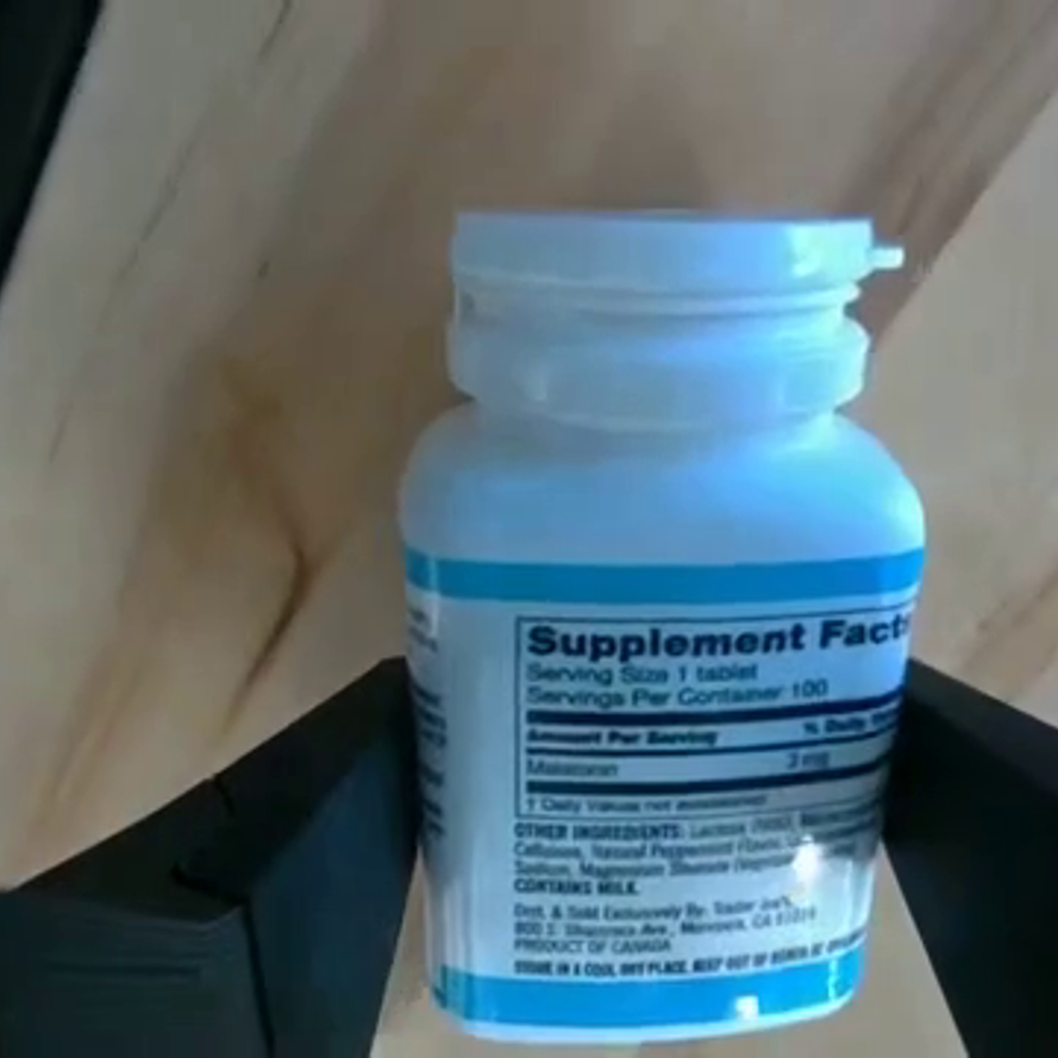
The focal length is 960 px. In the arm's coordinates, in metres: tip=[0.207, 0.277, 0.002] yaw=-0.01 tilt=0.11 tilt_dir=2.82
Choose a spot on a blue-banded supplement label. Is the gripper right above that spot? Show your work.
Blue-banded supplement label: at (656, 692)
Going straight down, the gripper lands at: (657, 694)
Gap right in the picture ≈ 0.000 m
Gap up in the picture ≈ 0.013 m
Picture right, in the arm's axes = (cos(yaw), sin(yaw)) = (cos(-0.01), sin(-0.01)) = (1.000, -0.010)
Picture up, in the arm's axes = (-sin(yaw), cos(yaw)) = (0.010, 1.000)
Move = gap right · picture right + gap up · picture up = 0.000 · (1.000, -0.010) + 0.013 · (0.010, 1.000) = (0.000, 0.013) m
Goal = tip + move = (0.207, 0.277) + (0.000, 0.013) = (0.207, 0.290) m
Distance to move = √(0.000² + 0.013²) = 0.013 m
Lined up (within 0.02 m)? 0.013 < 0.02, so yes
